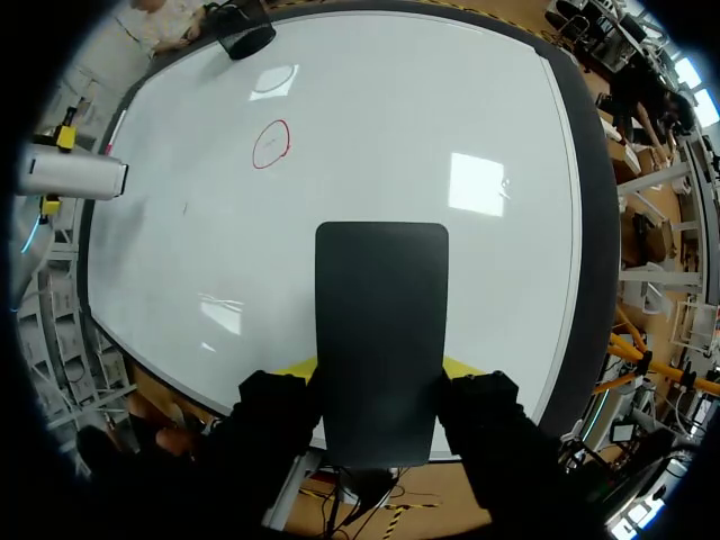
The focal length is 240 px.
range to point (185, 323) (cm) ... 21.2
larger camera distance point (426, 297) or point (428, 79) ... point (428, 79)
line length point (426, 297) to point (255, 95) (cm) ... 29.9
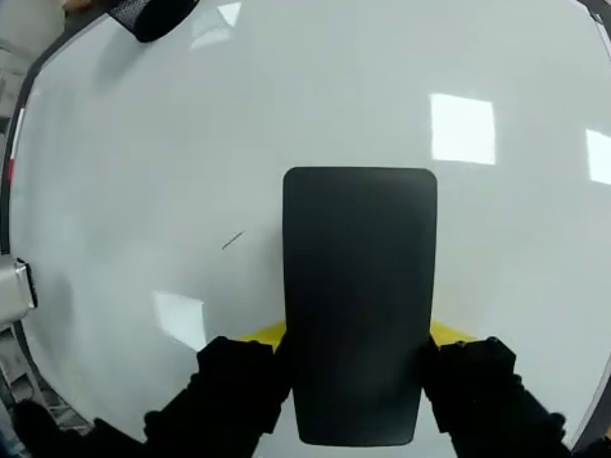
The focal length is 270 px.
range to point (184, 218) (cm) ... 17.0
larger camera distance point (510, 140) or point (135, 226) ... point (135, 226)
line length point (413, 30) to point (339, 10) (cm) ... 5.4
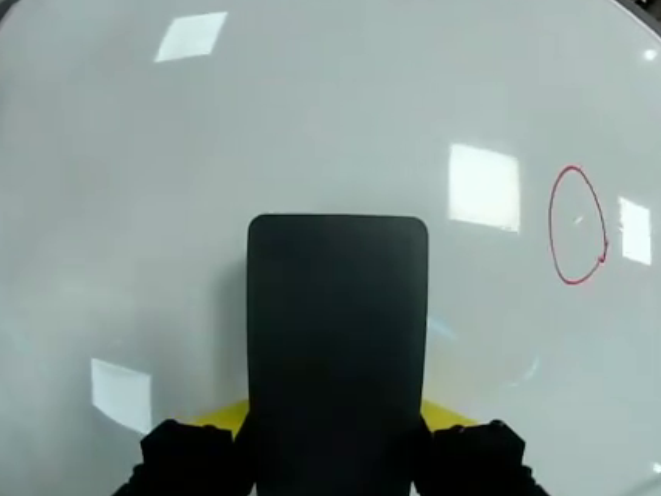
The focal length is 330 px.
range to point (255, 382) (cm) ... 8.1
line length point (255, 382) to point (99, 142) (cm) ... 13.4
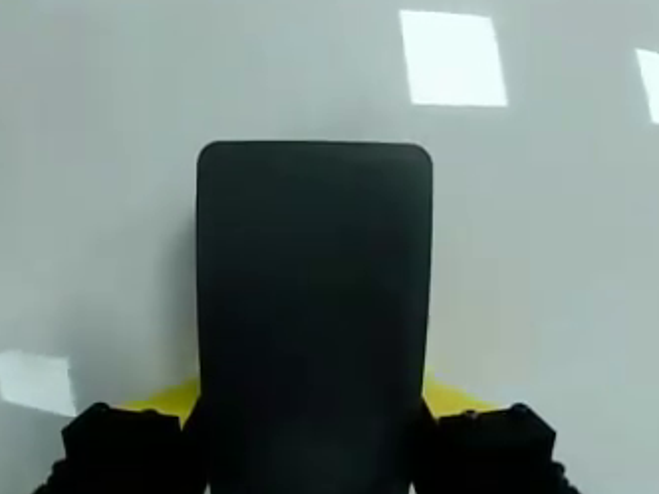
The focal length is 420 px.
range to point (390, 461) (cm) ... 8.6
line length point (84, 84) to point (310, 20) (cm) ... 7.8
